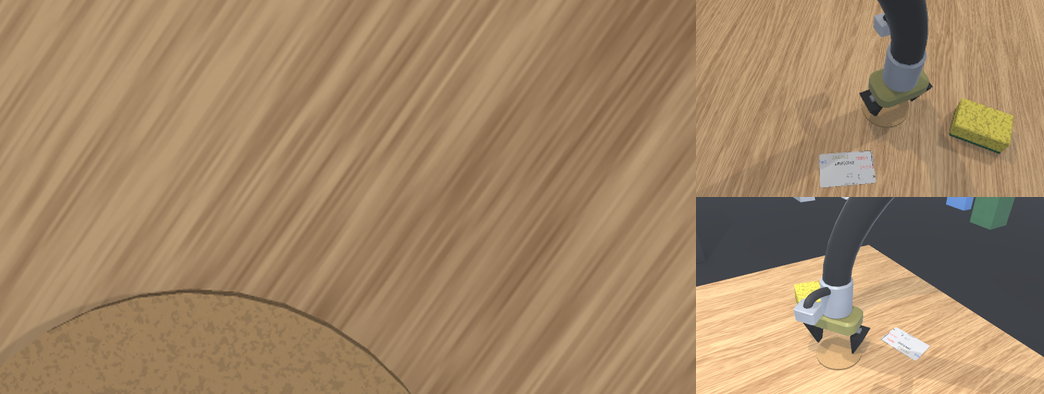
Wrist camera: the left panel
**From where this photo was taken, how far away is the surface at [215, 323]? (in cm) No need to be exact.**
approx. 12 cm

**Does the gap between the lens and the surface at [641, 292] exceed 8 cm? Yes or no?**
yes

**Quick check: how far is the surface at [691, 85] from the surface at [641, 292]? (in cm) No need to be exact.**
approx. 3 cm

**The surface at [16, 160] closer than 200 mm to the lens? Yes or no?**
yes

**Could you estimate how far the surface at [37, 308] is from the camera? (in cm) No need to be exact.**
approx. 12 cm

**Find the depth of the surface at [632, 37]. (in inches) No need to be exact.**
approx. 5 in

